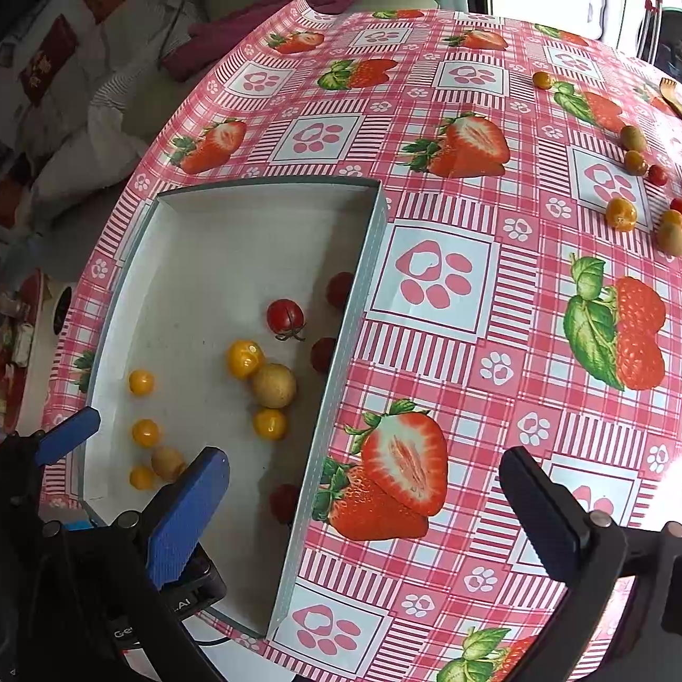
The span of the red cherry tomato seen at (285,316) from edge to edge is 0.02 m.
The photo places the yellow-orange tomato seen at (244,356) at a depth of 0.18 m.
